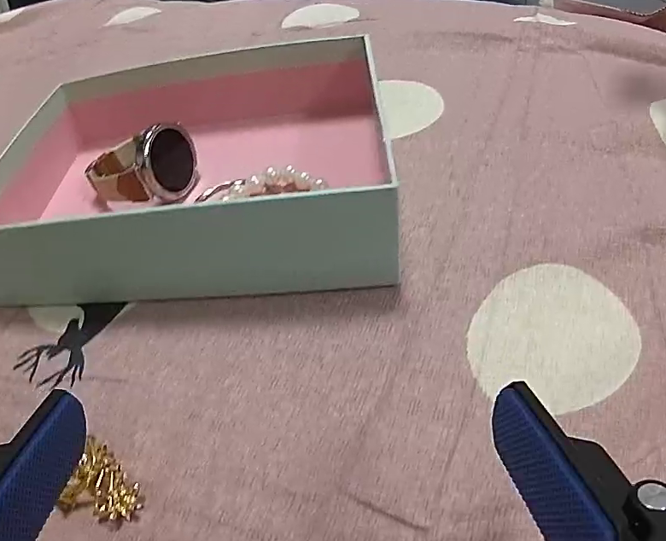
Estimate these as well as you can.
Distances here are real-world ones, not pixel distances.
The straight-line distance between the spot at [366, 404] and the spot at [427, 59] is 26.4 cm.
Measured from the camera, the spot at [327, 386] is 18.0 cm away.
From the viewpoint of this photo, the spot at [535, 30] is 34.7 cm away.
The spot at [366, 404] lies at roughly 17.3 cm from the camera.
